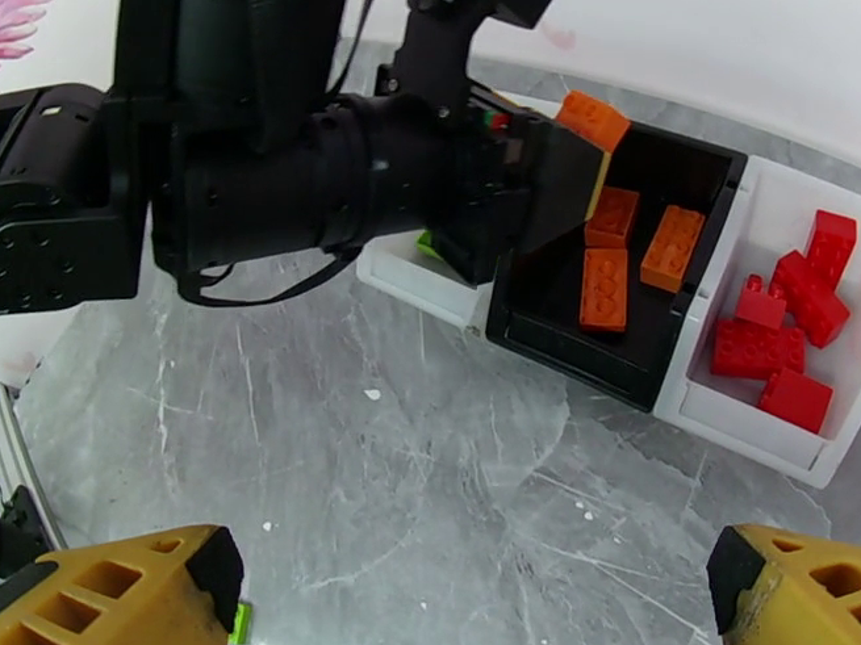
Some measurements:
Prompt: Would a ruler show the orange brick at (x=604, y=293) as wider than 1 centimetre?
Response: yes

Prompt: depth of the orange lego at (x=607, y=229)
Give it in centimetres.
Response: 39.7 centimetres

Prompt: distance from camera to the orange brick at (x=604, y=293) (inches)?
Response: 14.8 inches

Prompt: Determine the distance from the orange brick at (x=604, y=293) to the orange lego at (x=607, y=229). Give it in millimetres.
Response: 53 millimetres

